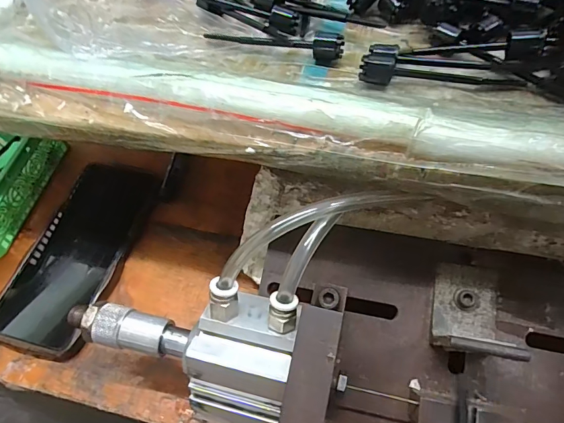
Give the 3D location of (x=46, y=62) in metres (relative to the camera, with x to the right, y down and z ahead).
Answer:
(-0.139, -0.088, 0.239)

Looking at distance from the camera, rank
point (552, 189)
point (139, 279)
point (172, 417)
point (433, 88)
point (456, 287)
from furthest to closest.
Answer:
point (139, 279) → point (172, 417) → point (456, 287) → point (433, 88) → point (552, 189)

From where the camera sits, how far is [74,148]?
0.410m

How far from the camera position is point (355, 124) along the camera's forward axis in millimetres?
191

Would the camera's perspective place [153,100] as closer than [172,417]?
Yes

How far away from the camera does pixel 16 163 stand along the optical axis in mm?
333

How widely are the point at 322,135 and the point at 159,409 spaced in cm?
21.1

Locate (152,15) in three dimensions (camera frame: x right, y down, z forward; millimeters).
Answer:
(-86, -130, 270)

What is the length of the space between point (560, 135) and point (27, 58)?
0.289 metres

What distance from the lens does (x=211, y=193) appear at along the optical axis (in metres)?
0.370

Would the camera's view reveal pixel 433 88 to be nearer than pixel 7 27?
Yes

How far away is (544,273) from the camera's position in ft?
0.799

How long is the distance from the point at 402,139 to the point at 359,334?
12.5 cm

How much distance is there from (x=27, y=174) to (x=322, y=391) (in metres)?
0.315

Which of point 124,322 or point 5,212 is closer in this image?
point 124,322

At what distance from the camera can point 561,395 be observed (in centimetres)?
22.6

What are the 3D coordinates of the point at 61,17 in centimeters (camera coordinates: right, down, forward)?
(-13.7, -12.1, 25.3)

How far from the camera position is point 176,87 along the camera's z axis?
216 millimetres

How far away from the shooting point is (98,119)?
0.753 ft

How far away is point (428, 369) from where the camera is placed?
0.781 feet

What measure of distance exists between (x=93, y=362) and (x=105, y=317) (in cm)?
8.4

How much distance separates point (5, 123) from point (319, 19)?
0.678 ft

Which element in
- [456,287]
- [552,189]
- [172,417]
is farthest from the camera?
[172,417]
